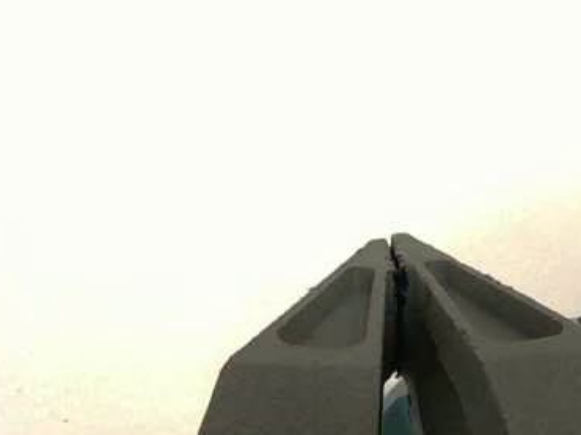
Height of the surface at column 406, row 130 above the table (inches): 0
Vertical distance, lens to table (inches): 16
